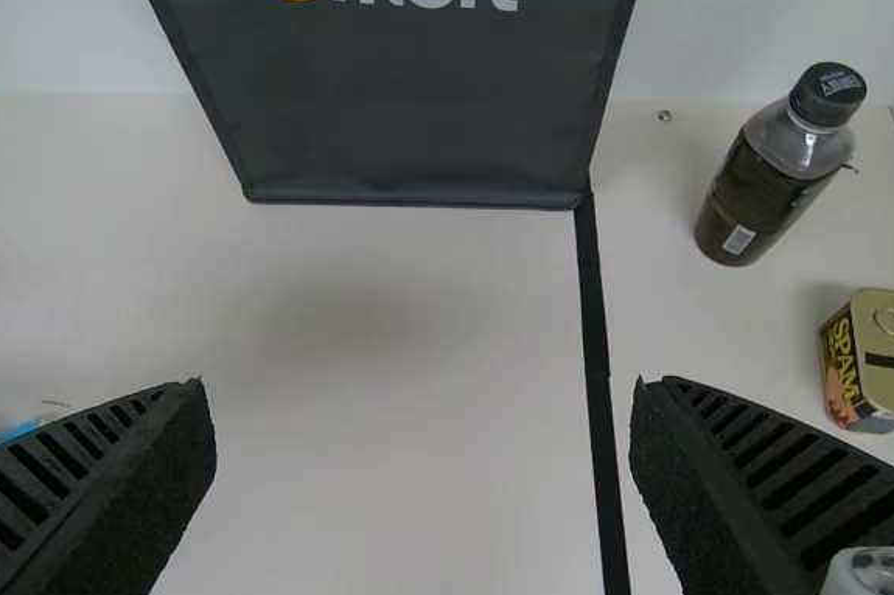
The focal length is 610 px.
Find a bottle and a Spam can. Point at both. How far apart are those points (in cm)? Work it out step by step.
Bottle: pixel (795, 146), depth ≈ 41.0 cm
Spam can: pixel (877, 348), depth ≈ 43.6 cm
Offset across the image ≈ 15.5 cm
Depth offset = 43.6 - 41.0 = 2.6 cm
Total distance = √(offset across the image² + depth offset²) = √(15.5² + 2.6²) = 15.7 cm
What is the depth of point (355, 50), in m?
0.404
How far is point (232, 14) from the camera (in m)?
0.382
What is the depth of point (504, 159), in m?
0.492
